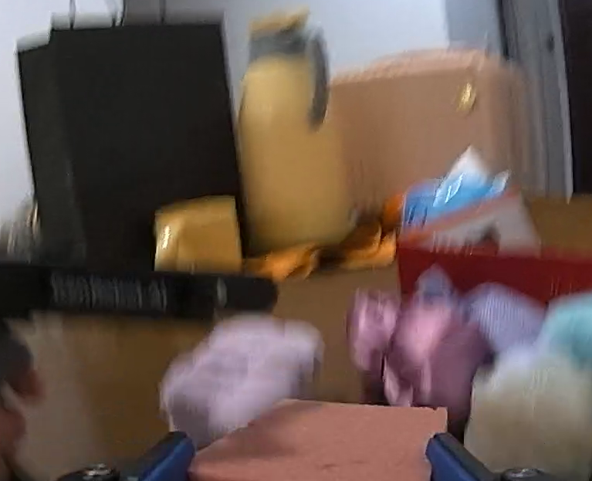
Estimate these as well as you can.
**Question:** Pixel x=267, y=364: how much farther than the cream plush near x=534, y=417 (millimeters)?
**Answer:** 81 mm

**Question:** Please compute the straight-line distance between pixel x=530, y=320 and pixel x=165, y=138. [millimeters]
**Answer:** 508 mm

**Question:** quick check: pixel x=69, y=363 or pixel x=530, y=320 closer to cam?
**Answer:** pixel x=530, y=320

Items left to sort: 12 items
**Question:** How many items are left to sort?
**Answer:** 12 items

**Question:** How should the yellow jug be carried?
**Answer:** Upright, by its handle.

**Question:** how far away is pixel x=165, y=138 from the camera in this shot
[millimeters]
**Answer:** 687 mm

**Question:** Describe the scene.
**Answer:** A gripper holds a flat pinkish block in front of a cluttered surface. Behind it are soft-looking items in pink, teal and cream, along with a yellow jug, a black bag and a tan case. The picture is blurry, and a pale wall is visible at the back.

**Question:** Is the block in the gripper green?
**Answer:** No, the block in the gripper is pinkish.

